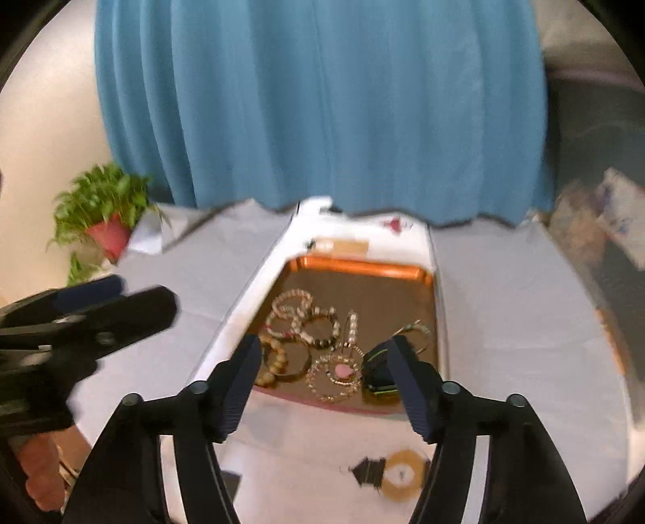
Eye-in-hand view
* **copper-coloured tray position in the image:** (355, 264)
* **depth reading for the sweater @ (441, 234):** not visible
